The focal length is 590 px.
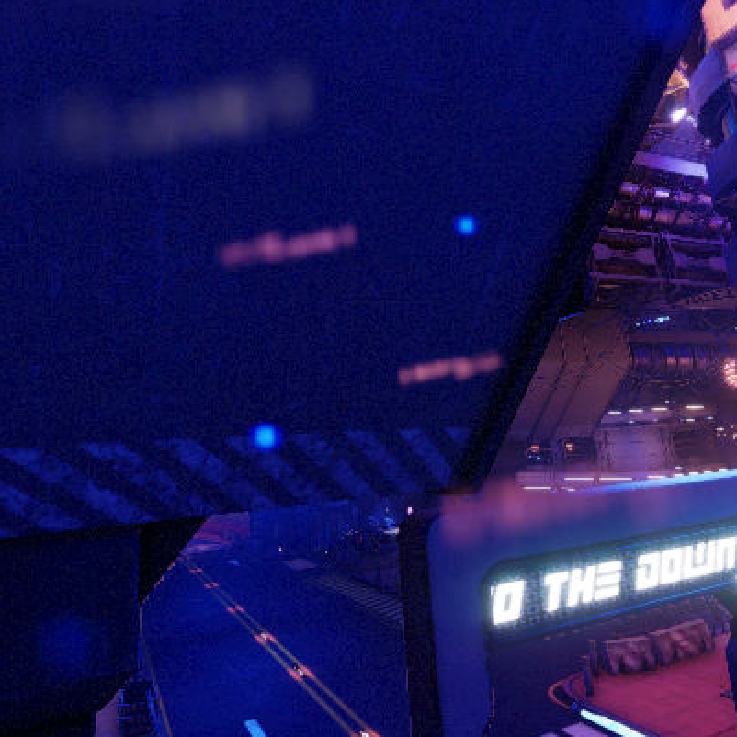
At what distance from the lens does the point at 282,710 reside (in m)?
19.6

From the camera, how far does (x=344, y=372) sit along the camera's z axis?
392 cm

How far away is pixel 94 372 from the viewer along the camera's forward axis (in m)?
3.29

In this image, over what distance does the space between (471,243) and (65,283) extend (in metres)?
2.30

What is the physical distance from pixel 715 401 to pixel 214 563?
40.9 metres

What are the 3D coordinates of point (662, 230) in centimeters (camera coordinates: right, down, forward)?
(1388, -658, 2699)

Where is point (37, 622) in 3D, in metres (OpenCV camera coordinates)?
(-2.09, 1.58, 3.93)

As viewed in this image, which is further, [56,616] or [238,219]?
[56,616]

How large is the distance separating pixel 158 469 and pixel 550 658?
22029 mm

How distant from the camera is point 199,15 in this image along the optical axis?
2.41m

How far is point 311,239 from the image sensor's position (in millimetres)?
3241

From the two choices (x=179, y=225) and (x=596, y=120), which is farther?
(x=596, y=120)

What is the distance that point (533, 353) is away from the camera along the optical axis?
172 inches

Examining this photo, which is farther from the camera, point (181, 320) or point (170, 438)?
point (170, 438)

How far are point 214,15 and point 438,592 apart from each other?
2.75m

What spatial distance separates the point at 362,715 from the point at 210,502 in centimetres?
1735

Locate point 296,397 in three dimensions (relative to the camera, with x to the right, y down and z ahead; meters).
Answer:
(-0.47, 0.18, 3.91)

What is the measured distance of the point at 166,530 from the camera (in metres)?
4.92

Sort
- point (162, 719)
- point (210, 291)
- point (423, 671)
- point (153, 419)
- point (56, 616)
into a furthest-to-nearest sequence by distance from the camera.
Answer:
point (162, 719)
point (56, 616)
point (153, 419)
point (210, 291)
point (423, 671)

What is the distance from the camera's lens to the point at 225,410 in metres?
3.77

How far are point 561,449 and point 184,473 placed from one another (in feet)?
160

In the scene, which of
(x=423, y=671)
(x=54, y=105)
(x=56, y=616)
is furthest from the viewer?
(x=56, y=616)

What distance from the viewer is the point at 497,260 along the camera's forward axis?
3.78 meters
